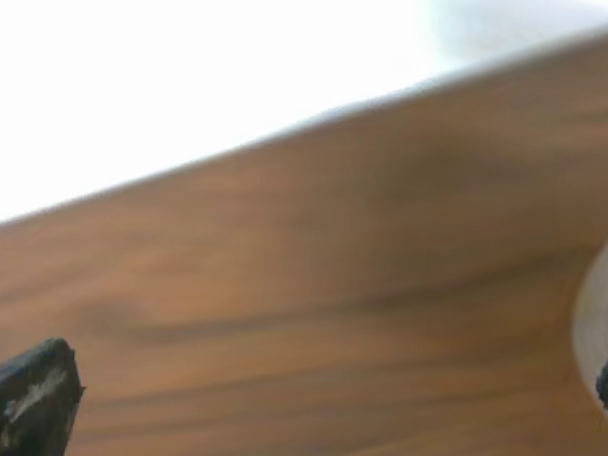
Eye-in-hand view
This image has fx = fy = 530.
I want to know how far the bench at (303,304) is from the camera. I need it in metres.
Answer:
0.230
I want to know how far the point at (275,435) is from the camera. I need it in metres.
Answer:
0.210
I want to know how far the point at (167,20) is from the camera. I need it in metres.
Answer:
0.208
I want to know how far the point at (429,165) is from the camera. I need it in metres.
Answer:
0.245
I want to know how far the point at (264,427) is from the camera. I need it in metres.
Answer:
0.212
I want to know how far the point at (194,259) is from the camera. I need it in metres.
Answer:
0.252
farther from camera: the point at (555,283) or the point at (325,181)?
Answer:
point at (325,181)
